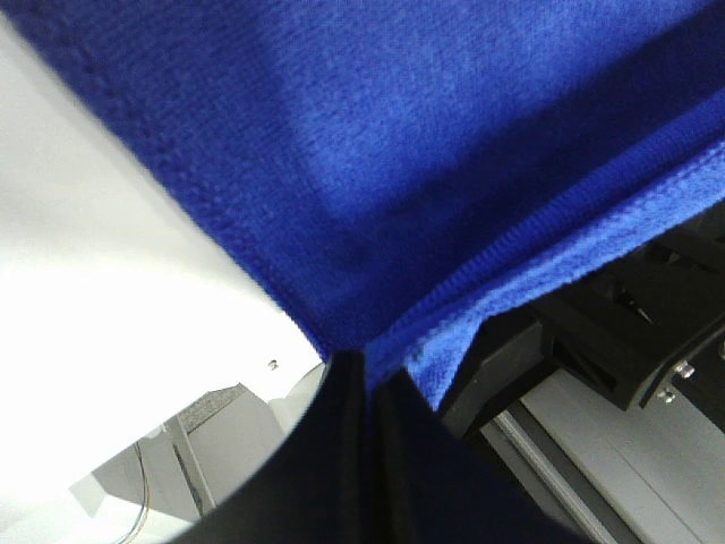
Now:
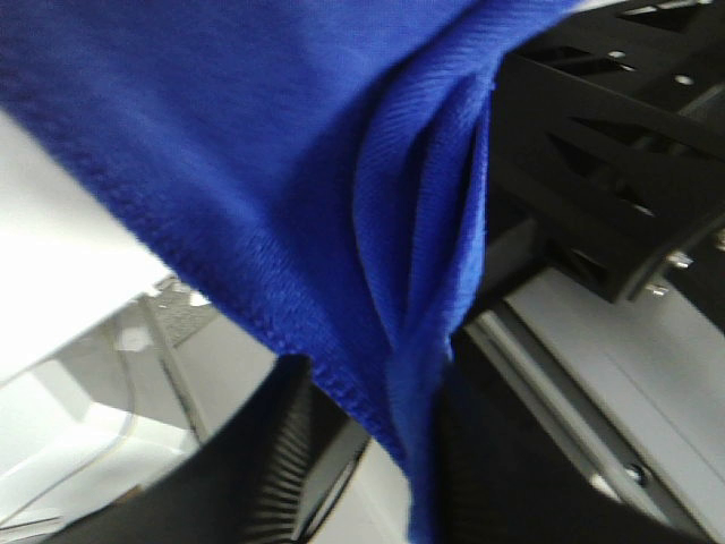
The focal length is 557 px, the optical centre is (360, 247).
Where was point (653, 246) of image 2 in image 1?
[660, 356]
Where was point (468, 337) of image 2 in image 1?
[484, 438]
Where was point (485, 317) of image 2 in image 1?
[501, 417]
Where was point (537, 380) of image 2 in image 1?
[554, 482]
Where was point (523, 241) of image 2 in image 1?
[533, 343]
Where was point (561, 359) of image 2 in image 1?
[577, 461]
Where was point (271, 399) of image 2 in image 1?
on the gripper
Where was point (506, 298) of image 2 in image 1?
[519, 397]
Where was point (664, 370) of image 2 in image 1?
[681, 474]
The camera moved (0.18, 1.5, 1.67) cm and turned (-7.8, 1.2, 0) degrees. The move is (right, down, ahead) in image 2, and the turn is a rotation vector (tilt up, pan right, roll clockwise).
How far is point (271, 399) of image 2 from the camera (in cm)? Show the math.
In image 1: it moves with the camera, so can't triangulate
Depth by eye ~ 9.5 cm
